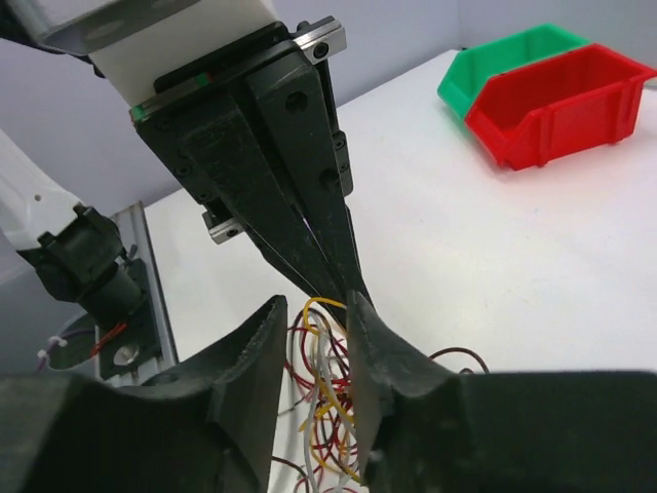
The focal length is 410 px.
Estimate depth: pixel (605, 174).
Maybe 45.3cm.
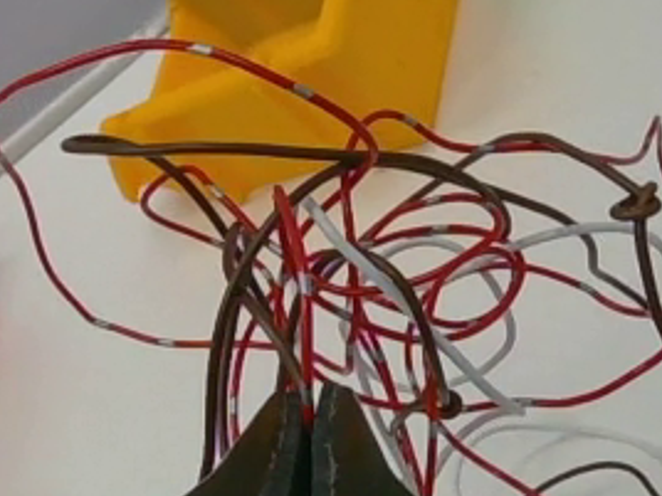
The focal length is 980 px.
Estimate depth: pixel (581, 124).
Maybe 37.0cm.
